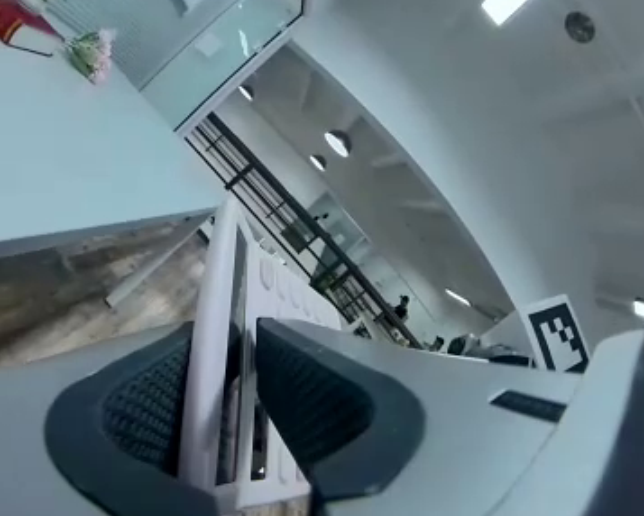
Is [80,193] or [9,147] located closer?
[9,147]

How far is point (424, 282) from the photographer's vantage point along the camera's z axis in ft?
17.204

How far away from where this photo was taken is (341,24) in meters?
2.306

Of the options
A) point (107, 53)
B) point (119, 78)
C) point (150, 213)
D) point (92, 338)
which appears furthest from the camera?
point (92, 338)

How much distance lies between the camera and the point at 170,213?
0.392 meters

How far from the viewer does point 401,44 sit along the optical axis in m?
2.475

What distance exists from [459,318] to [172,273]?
17.777ft

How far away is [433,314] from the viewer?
540.4 cm

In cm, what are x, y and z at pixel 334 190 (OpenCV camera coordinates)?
(23.4, -108.6, 447.5)

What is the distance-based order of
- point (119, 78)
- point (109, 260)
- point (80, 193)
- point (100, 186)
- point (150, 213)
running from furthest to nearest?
point (109, 260), point (119, 78), point (150, 213), point (100, 186), point (80, 193)

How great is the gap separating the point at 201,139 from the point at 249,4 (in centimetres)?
175.5

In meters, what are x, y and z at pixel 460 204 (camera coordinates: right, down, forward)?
(1.540, -0.517, 3.021)

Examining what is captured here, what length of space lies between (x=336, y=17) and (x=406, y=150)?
5.277ft

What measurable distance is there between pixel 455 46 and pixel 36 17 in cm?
363.5

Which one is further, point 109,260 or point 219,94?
point 219,94

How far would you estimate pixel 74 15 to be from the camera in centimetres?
49.1

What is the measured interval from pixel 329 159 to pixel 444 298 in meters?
3.342

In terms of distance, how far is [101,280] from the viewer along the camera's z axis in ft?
3.434

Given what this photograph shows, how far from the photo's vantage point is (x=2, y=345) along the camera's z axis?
46.9cm

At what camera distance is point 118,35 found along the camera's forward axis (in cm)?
76.0

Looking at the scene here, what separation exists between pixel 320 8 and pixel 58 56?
2781 millimetres

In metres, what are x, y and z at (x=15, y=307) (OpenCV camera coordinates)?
(-0.986, 0.248, 0.559)

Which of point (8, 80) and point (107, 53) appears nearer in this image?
point (8, 80)
